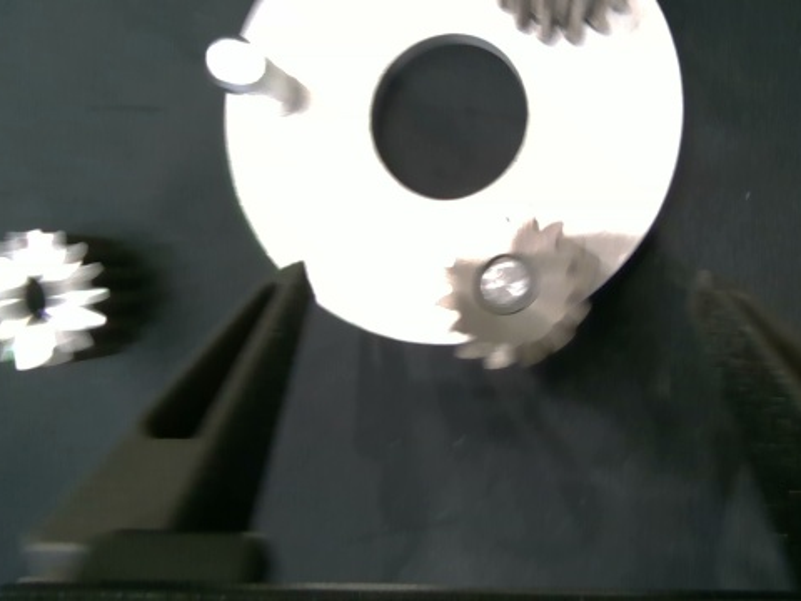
line length the white disc seen at (x=624, y=151) to the pin seen at (x=506, y=282): 0.059 m
the pin span across: 0.015 m
the white disc compared to the pin, nearer: The pin
